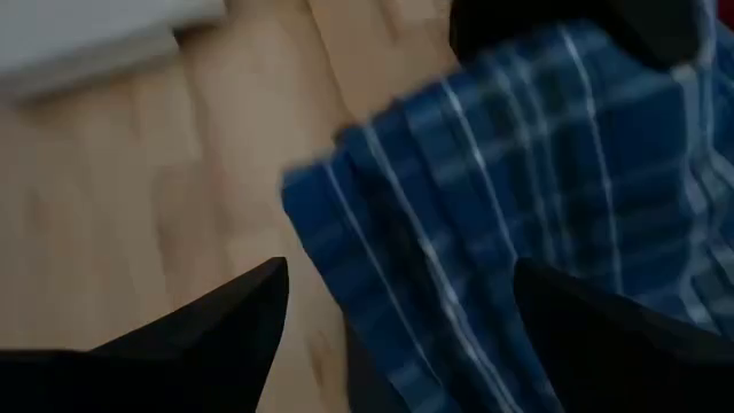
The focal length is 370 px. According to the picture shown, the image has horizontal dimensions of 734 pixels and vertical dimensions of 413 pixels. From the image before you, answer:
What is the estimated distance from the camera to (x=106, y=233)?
0.982 ft

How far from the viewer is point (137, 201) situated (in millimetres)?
311

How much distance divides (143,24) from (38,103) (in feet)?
0.391

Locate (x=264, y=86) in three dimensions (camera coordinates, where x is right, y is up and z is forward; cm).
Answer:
(-10.4, 12.0, 36.3)

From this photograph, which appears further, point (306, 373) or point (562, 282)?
point (306, 373)

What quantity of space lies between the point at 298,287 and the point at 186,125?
0.605 feet

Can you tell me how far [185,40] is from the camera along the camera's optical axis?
0.373m

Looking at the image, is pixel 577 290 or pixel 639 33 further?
pixel 639 33

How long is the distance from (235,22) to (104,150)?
0.604ft

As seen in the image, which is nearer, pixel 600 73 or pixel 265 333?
pixel 265 333

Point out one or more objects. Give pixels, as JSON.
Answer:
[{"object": "plaid cloth", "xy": [551, 195]}]

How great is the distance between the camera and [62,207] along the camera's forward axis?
0.303 meters

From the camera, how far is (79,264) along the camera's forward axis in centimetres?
28.9

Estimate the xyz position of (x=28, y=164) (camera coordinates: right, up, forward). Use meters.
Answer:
(-0.292, 0.037, 0.313)

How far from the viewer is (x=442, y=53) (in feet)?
1.317

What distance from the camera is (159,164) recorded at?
325mm

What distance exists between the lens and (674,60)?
11.4 cm
